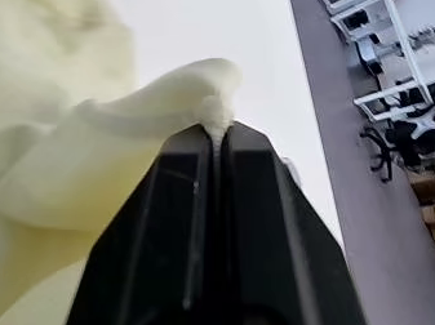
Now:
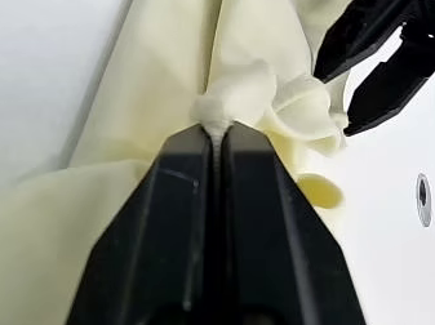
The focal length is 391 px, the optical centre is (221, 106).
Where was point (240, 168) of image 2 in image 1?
on the gripper
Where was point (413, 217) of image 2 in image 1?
hidden
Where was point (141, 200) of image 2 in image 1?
on the gripper
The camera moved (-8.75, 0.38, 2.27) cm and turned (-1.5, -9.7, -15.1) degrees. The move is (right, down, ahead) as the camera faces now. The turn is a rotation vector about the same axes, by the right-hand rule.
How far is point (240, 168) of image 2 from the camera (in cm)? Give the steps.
In image 1: it moves with the camera, so can't triangulate
Depth ≈ 7.0 cm
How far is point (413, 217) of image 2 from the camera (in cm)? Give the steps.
In image 1: hidden, so can't triangulate
Depth ≈ 42.4 cm
